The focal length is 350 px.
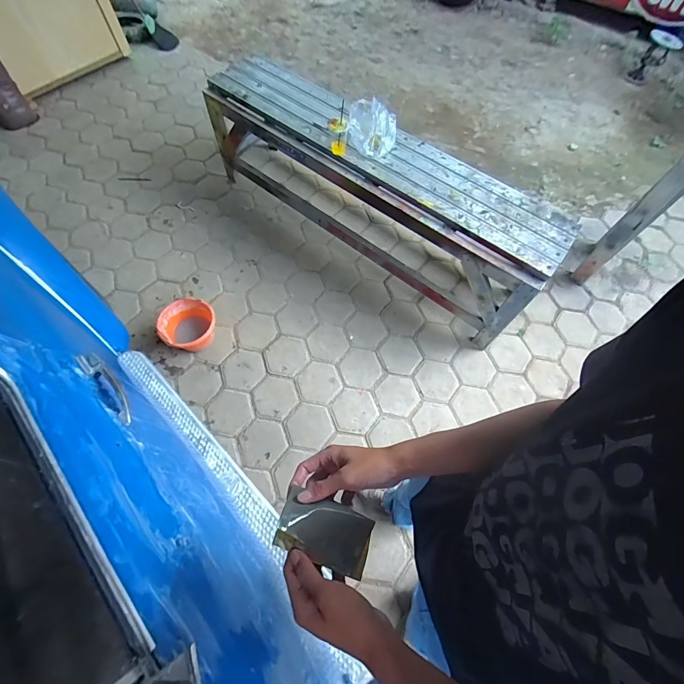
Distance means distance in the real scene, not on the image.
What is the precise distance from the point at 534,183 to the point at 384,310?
4.197 ft

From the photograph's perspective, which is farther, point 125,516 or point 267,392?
point 267,392

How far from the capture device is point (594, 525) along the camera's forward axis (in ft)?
0.785

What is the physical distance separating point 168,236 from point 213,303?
0.477 m

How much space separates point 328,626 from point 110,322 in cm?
127.7

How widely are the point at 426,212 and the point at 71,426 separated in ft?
4.171

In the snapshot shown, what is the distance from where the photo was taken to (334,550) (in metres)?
0.412

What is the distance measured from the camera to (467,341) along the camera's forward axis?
1.661m

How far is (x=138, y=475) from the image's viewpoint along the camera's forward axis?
60.7 centimetres

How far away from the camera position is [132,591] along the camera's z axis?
1.545ft

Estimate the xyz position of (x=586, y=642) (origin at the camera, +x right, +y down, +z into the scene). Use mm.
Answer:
(167, 206, 236)

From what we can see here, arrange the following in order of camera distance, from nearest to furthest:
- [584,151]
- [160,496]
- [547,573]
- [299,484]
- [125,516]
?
1. [547,573]
2. [299,484]
3. [125,516]
4. [160,496]
5. [584,151]

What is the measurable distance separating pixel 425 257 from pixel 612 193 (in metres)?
1.171

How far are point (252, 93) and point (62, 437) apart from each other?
165.2cm

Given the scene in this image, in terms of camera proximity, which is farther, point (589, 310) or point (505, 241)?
point (589, 310)

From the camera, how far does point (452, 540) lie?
46.5 centimetres

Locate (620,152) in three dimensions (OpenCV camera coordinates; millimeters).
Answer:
(1657, -1128, 2057)

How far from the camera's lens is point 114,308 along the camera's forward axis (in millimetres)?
1664

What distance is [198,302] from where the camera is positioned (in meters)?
1.564

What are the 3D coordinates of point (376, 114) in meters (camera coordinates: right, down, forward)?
(0.141, -0.916, 1.394)

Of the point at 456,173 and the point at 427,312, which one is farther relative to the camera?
the point at 427,312

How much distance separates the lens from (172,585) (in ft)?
1.640

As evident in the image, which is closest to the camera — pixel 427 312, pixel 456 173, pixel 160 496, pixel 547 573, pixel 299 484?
pixel 547 573
